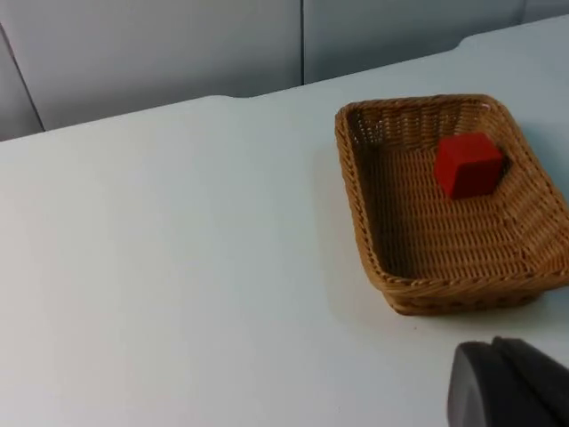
40 mm of clearance, enough for the cube at x=468, y=164?
No
Distance, the cube at x=468, y=164 to the basket at x=449, y=200?
49 mm
